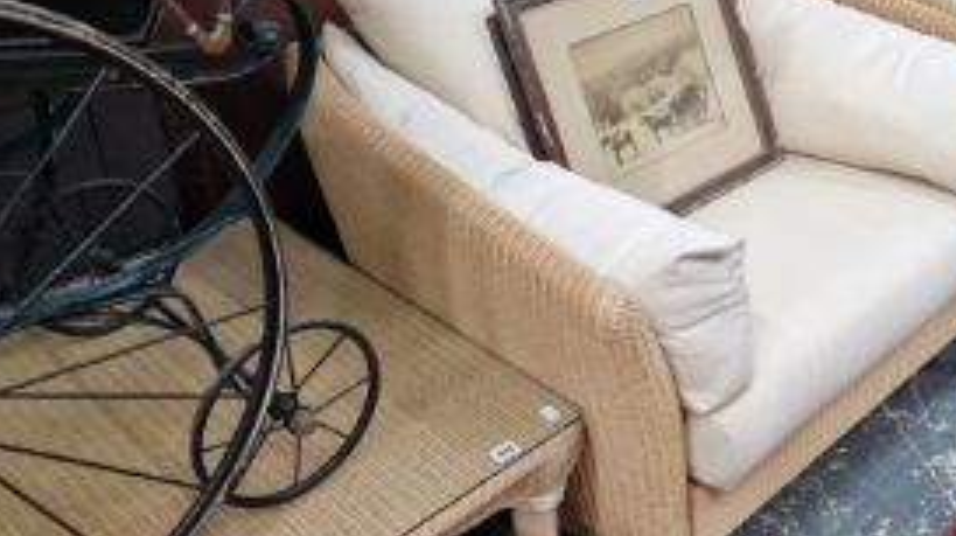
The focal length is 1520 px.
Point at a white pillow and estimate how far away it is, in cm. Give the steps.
Location: (586, 229)
Edge pixels: (323, 36), (754, 352)
Size in pixels = √((754 − 323)² + (352 − 36)²) = 534 px
True size ≈ 73.8 cm
Distance = focal length × true size / size in pixels = 1520 × 73.8 / 534 = 210.1 cm
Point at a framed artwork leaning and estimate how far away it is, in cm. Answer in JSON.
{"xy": [639, 75], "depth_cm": 263.4}
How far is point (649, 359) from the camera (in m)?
2.04
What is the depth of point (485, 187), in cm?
224.7
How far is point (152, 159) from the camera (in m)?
2.72
